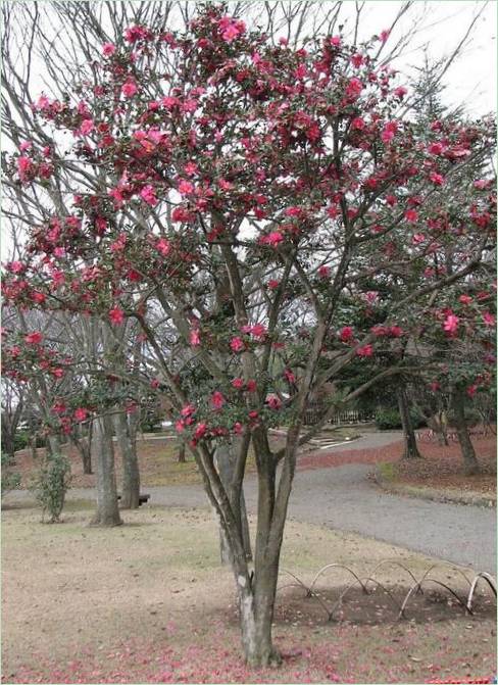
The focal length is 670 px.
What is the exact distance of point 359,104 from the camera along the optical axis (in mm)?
4402

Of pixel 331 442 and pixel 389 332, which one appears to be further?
pixel 331 442

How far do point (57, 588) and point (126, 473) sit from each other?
6.85 meters

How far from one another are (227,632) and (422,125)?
4.18 meters

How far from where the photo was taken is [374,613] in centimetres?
567

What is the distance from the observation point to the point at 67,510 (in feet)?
46.9

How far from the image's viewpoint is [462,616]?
5.51 metres

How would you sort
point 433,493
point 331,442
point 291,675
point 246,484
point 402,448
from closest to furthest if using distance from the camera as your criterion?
point 291,675 < point 433,493 < point 246,484 < point 402,448 < point 331,442

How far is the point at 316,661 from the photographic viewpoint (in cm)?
450

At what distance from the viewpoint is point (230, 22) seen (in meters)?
4.64

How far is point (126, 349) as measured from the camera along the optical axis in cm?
629

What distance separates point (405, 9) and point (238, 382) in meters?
5.25

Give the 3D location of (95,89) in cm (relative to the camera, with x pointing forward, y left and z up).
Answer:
(527, 121, 200)

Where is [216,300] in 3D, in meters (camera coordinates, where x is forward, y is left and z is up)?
(5.93, 0.29, 0.37)

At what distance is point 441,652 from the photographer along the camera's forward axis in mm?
4656

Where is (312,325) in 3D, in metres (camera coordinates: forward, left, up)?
(6.61, -0.63, 0.17)

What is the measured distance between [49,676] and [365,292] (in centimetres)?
380

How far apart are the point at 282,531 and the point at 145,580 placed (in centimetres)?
312

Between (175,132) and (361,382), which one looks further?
(361,382)

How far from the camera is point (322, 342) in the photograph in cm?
486

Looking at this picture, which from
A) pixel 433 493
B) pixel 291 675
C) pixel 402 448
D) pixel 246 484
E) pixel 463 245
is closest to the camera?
pixel 291 675

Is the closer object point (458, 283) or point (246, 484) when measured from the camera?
point (458, 283)

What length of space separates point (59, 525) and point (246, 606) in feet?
26.5
